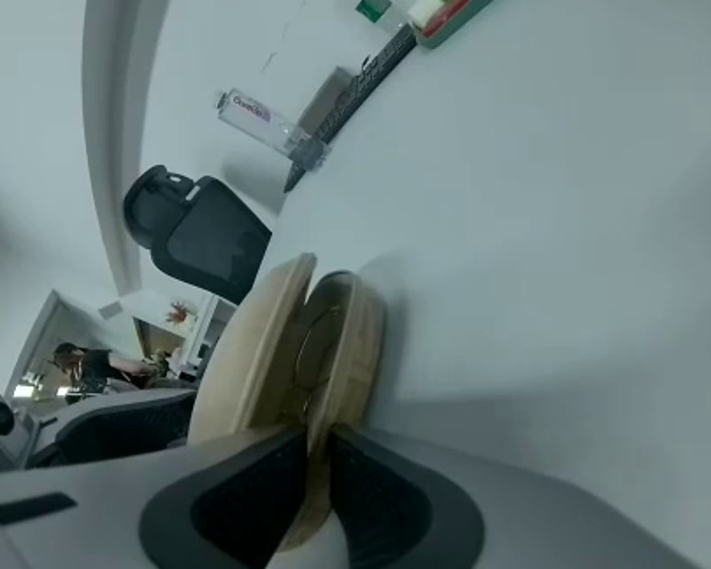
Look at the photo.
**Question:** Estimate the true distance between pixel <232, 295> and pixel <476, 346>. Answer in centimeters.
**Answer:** roughly 76.1 centimeters

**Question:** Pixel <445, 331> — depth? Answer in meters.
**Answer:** roughly 0.115 meters

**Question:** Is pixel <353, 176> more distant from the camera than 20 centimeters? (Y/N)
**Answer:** Y

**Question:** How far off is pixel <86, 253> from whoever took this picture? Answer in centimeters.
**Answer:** roughly 124.0 centimeters

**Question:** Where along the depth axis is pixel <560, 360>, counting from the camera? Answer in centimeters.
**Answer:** roughly 7.2 centimeters

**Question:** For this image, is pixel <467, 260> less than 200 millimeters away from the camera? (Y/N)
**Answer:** Y

